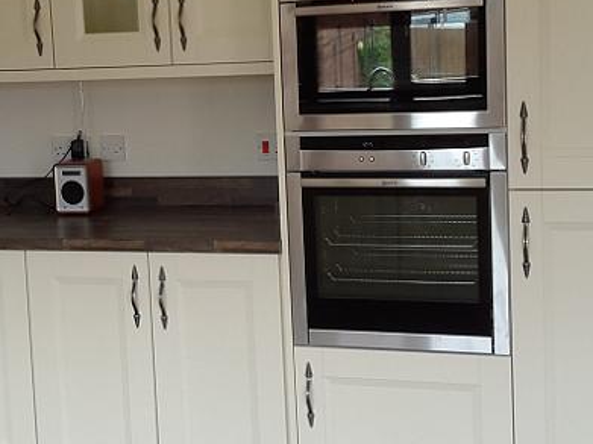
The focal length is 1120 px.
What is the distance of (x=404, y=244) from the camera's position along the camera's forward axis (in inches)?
124

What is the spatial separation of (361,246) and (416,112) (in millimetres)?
415

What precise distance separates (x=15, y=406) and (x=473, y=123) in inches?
66.9

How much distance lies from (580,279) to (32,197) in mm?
1995

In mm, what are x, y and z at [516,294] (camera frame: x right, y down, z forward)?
(592, 194, 3102)

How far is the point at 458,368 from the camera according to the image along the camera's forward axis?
3171 mm

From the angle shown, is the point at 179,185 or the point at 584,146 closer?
the point at 584,146

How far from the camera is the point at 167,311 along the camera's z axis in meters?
3.38

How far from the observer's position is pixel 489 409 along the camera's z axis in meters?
3.18

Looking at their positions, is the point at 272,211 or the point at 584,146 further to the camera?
the point at 272,211

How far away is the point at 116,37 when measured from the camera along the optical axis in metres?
3.54

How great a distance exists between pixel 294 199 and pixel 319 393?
0.57 metres

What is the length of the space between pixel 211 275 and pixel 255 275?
0.14 meters

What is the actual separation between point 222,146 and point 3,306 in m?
0.94

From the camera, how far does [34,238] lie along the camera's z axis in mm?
3440

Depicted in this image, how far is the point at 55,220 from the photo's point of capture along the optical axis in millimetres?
3718

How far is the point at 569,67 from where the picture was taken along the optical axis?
2.97 m

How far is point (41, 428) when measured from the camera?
3.55 metres

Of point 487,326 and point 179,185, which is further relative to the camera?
point 179,185

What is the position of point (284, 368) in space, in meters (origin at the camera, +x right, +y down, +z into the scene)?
(-0.04, 0.43, 3.32)

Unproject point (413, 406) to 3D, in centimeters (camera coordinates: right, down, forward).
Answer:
(33, 52, 323)
